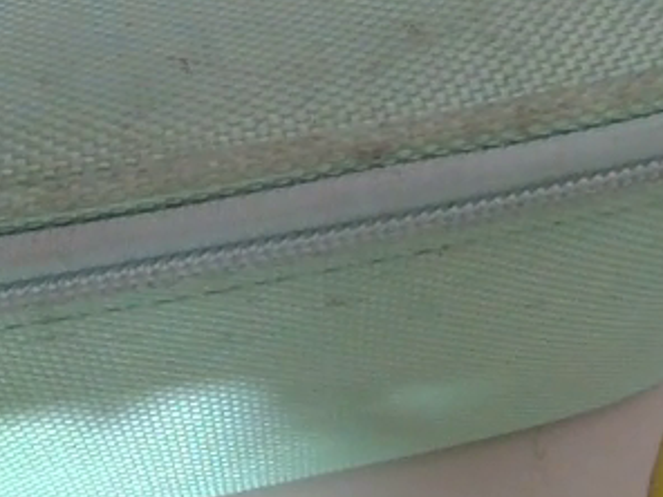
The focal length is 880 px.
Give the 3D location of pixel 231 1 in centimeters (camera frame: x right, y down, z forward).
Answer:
(-1.2, -3.1, 10.8)

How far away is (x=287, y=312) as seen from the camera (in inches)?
4.32

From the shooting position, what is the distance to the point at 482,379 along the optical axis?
144 mm

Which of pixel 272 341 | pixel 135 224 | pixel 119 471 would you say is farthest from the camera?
pixel 119 471

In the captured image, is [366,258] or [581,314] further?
[581,314]

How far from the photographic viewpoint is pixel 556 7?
109 mm

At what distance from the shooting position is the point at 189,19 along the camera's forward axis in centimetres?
10.6

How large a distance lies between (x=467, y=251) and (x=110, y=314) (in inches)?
1.68

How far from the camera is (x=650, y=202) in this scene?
112 millimetres

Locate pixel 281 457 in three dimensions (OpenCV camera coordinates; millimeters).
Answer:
(-9, 34, 150)

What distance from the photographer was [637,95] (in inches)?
3.98

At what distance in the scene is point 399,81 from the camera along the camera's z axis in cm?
10.0

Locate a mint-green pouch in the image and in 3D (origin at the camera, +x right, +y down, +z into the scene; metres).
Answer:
(151, 7), at (-0.023, -0.030, 0.106)

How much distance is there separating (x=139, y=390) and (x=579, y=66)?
0.068 m

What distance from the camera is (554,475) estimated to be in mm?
170

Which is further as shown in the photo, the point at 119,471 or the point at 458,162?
the point at 119,471

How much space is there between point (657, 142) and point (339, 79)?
1.38 inches

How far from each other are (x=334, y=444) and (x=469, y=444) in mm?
33
